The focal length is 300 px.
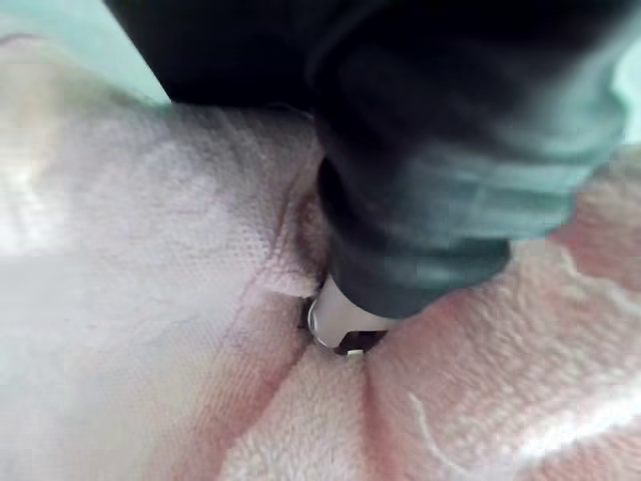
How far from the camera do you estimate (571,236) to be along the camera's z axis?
0.287 feet

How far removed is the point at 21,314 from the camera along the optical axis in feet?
0.396

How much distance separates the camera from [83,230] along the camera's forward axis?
0.385 ft

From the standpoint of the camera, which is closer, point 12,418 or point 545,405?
point 545,405

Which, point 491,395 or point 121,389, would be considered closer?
point 491,395

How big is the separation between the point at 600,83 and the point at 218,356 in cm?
11.2

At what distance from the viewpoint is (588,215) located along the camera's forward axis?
0.088 meters

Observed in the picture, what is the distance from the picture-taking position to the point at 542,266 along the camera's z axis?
83 mm

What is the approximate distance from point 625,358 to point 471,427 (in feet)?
0.140

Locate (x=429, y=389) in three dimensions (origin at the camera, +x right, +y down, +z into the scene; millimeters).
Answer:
(29, 40, 88)

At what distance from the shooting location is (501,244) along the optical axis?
77 millimetres

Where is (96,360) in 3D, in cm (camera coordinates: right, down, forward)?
(-8.8, 4.1, 11.6)

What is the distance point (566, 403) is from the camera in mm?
76

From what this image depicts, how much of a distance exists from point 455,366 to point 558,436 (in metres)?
0.028

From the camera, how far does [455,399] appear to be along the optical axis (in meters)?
0.089

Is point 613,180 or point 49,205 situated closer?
point 613,180

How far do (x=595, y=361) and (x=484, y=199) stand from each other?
49 millimetres

